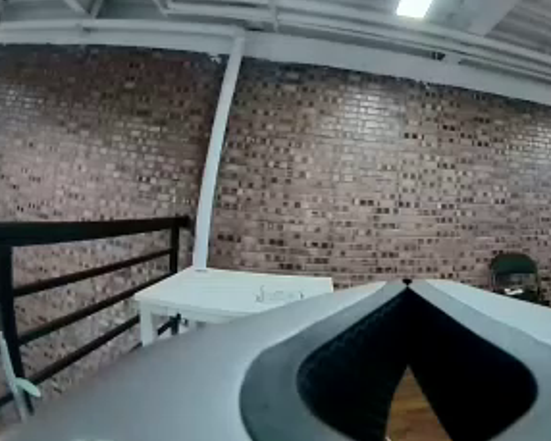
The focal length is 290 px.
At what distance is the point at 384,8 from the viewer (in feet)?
6.676

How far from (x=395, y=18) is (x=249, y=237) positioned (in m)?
2.059

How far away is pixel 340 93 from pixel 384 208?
107.2 centimetres

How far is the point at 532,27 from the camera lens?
5.259ft

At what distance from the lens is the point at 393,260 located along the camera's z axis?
2318 mm

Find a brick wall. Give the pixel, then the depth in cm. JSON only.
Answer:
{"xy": [370, 176], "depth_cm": 231.3}

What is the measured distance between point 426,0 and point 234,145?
1.814m

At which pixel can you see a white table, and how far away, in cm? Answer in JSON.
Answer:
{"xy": [236, 295], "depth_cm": 137.4}

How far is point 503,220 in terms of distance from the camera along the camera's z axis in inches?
84.55

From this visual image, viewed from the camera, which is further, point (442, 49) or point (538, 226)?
point (538, 226)

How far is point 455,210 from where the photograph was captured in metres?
2.219

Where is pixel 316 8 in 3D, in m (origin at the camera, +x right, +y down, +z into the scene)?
(0.181, -1.509, 1.785)

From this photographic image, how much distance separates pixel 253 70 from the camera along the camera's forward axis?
2413 mm

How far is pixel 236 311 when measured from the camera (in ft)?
3.954

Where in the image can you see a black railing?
(4,291)

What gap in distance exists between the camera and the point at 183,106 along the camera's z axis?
251.1 centimetres

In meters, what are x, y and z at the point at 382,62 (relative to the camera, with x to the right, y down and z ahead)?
(0.877, -1.416, 2.248)

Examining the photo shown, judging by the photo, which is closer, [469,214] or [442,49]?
[442,49]

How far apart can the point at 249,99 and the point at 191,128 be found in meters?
0.536
